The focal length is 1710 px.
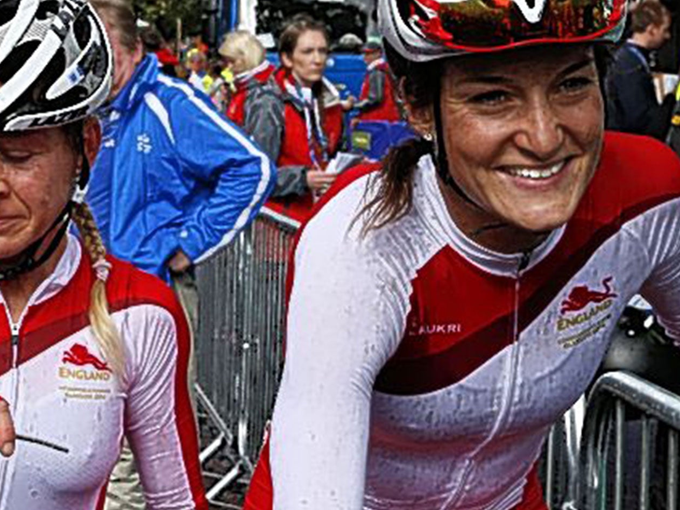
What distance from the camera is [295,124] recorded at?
917 cm

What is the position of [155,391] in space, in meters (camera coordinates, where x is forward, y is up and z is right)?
(2.99, -0.24, -0.32)

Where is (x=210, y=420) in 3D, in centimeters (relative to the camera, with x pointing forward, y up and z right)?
(913, -89, -69)

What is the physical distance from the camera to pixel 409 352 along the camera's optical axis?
8.91 feet

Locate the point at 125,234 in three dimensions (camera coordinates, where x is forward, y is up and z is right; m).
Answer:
(6.31, 0.07, -0.79)

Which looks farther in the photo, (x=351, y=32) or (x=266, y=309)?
(x=351, y=32)

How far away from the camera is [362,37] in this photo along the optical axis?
2238 cm

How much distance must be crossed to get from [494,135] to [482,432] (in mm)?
551

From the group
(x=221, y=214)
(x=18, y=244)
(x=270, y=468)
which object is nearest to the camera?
(x=270, y=468)

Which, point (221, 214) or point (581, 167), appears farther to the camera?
point (221, 214)

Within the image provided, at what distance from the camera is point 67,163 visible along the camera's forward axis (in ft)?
10.2

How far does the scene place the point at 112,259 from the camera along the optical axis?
3246mm

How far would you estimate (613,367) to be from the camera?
6948 mm

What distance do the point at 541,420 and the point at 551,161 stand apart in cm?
56

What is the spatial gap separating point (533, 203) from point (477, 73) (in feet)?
0.71

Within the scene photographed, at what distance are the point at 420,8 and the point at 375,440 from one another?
744mm

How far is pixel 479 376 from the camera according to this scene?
111 inches

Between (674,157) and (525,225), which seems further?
(674,157)

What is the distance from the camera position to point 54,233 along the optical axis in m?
3.08

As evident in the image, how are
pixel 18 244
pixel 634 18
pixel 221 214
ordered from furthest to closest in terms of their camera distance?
1. pixel 634 18
2. pixel 221 214
3. pixel 18 244

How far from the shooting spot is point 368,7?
22.6 meters

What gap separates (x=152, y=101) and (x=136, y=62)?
0.55 feet

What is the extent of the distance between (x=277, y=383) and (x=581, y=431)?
296cm
